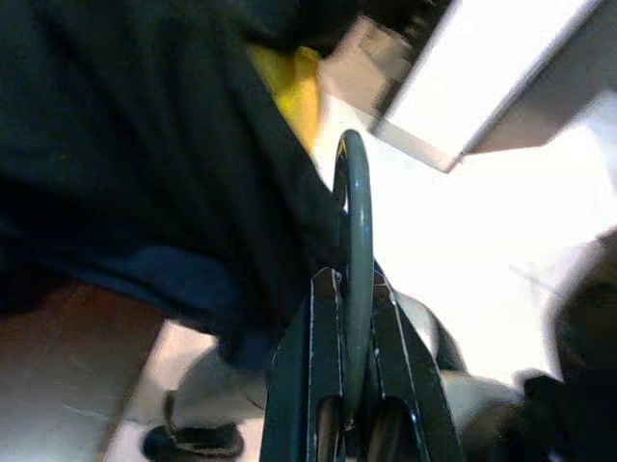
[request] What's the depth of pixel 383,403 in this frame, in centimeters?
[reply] Around 6.6 cm.
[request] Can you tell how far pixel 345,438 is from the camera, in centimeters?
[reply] Around 7.0 cm.
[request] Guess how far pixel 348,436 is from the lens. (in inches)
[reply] Around 2.8 in.
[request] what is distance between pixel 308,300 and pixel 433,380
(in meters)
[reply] Around 0.029 m.
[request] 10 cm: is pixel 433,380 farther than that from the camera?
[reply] No.
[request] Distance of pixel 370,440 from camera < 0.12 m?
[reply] Yes.
